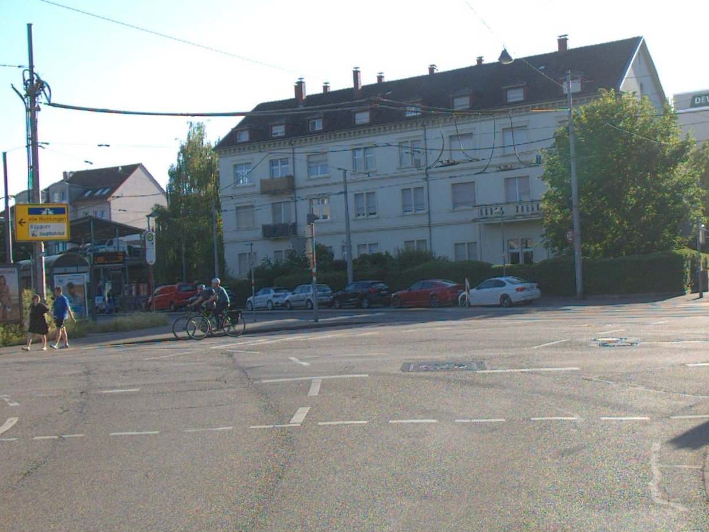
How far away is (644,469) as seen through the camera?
22.5ft

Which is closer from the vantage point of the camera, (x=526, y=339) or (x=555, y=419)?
(x=555, y=419)

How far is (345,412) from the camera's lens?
32.5 feet

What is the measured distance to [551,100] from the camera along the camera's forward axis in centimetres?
6561

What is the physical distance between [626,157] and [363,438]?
42.8m

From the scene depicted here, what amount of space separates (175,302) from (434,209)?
20699 millimetres

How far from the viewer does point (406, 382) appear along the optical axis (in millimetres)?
12122

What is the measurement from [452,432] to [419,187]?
210 ft

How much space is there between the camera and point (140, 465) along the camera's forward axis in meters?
7.85

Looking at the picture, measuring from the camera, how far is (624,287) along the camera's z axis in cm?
4294

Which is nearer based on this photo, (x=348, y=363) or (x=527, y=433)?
(x=527, y=433)

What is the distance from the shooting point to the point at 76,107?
33.2m

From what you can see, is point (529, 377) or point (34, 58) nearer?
point (529, 377)

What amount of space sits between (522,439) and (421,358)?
703 cm

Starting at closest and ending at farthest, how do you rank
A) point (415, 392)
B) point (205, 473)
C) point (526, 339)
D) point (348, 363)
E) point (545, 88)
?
point (205, 473) < point (415, 392) < point (348, 363) < point (526, 339) < point (545, 88)

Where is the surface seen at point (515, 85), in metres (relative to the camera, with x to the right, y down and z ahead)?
(11.89, -12.69, 67.68)

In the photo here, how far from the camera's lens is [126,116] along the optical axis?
3220 cm

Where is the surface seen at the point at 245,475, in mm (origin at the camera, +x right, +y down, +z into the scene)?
(-835, 1532, 7188)

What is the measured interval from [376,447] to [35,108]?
28699mm

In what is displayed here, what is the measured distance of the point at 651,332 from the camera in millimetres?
18081

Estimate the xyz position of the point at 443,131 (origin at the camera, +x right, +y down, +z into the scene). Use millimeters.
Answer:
(6822, -9843, 70768)

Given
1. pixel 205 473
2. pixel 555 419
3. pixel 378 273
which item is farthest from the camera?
pixel 378 273

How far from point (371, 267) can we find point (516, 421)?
165 ft
